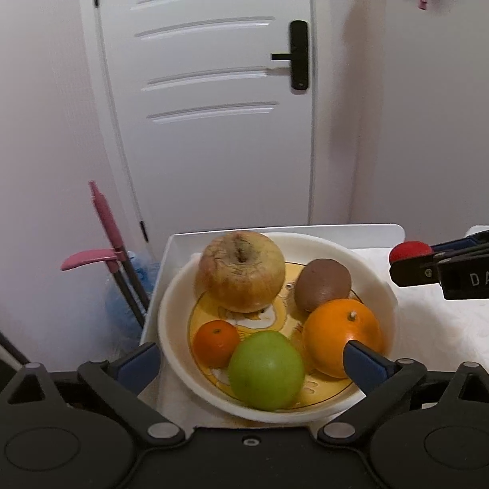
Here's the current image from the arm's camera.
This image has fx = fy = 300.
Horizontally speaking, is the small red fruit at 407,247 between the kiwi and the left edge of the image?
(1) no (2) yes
1
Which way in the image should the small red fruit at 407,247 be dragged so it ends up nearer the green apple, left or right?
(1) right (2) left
2
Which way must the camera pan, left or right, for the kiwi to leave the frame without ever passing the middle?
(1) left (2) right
1
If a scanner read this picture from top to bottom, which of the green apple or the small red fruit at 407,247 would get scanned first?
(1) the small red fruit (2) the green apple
1
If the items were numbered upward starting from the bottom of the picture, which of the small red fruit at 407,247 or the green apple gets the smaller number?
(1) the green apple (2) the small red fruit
1
